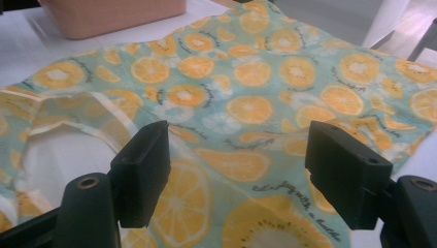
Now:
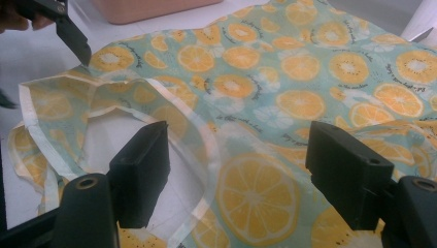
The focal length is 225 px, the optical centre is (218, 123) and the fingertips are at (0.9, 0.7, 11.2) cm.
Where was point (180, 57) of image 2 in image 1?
[134, 69]
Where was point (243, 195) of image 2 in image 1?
[168, 201]
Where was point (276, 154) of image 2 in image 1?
[199, 159]
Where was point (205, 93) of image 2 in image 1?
[157, 104]
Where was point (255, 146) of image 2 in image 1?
[180, 152]
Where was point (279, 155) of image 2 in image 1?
[202, 160]
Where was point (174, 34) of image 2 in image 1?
[128, 47]
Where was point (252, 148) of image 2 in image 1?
[178, 155]
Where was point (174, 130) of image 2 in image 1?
[121, 142]
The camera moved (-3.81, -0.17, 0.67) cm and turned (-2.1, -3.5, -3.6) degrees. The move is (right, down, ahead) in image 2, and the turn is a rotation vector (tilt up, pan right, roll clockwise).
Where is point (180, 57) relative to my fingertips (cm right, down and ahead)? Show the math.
Same point in image 1: (134, 69)
Lens distortion: small
With the camera's turn undone = (134, 69) rotated by (2.1, 3.5, 3.6) degrees = (152, 57)
Parallax in x = 152 - 180 = -28 px
Pixels from centre = 152 - 218 = -66 px
Depth = (focal length * move right - pixels from centre * move ahead) / parallax = (225 * (-3.81) - (-66) * 0.67) / (-28) = (-857.25 - (-44.22)) / (-28) = -813.03 / (-28) = 29.0 cm
Right of the camera = (x - centre x) * depth / focal length = (180 - 218) * 29.0 / 225 = -4.9 cm
Down from the camera = (y - centre y) * depth / focal length = (57 - 123) * 29.0 / 225 = -8.5 cm
Offset = (right, down, depth) - fingertips = (-4.9, -8.5, 29.0) - (0.9, 0.7, 11.2) = (-5.8, -9.2, 17.8) cm
If I closed now, would that point be between the fingertips? no
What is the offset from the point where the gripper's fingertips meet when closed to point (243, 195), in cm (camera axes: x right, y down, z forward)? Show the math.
Same point in image 1: (168, 201)
Lens distortion: small
With the camera's turn undone = (168, 201) rotated by (2.1, 3.5, 3.6) degrees = (178, 188)
Parallax in x = 178 - 243 = -65 px
Pixels from centre = 178 - 218 = -40 px
Depth = (focal length * move right - pixels from centre * move ahead) / parallax = (225 * (-3.81) - (-40) * 0.67) / (-65) = (-857.25 - (-26.8)) / (-65) = -830.45 / (-65) = 12.8 cm
Right of the camera = (x - centre x) * depth / focal length = (243 - 218) * 12.8 / 225 = 1.4 cm
Down from the camera = (y - centre y) * depth / focal length = (195 - 123) * 12.8 / 225 = 4.1 cm
Offset = (right, down, depth) - fingertips = (1.4, 4.1, 12.8) - (0.9, 0.7, 11.2) = (0.5, 3.4, 1.6) cm
If I closed now, would that point be between the fingertips? no
